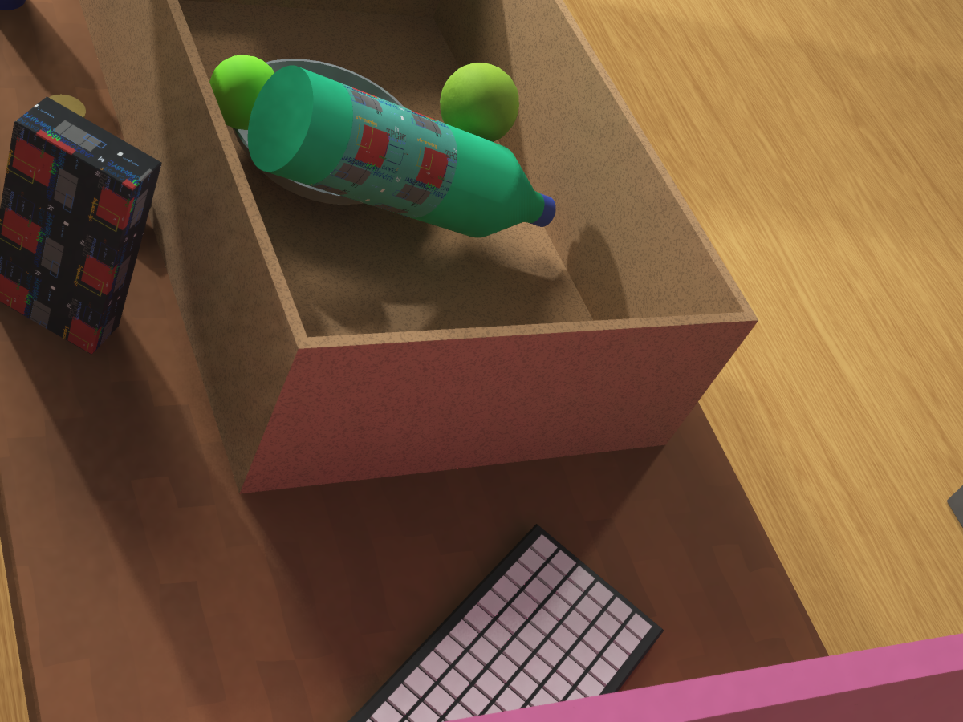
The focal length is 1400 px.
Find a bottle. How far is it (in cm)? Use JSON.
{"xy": [388, 156], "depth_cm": 114.7}
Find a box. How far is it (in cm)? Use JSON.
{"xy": [71, 222], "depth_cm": 100.1}
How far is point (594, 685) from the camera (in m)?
1.030
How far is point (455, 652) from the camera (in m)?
1.005
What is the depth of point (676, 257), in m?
1.202
